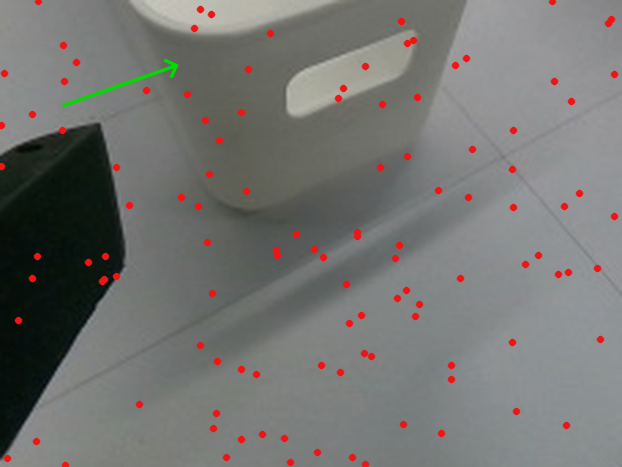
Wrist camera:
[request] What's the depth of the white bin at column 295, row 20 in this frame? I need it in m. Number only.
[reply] 0.132
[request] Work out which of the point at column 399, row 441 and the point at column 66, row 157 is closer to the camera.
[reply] point at column 66, row 157
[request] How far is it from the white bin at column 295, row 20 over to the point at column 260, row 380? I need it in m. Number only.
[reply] 0.109
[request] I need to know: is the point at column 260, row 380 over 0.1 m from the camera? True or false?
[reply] true
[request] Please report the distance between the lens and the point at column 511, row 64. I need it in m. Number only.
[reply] 0.245
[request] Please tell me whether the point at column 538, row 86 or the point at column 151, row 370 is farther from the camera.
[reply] point at column 538, row 86
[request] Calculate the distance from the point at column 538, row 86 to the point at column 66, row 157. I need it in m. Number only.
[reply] 0.211
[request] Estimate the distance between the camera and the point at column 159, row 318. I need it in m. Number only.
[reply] 0.198
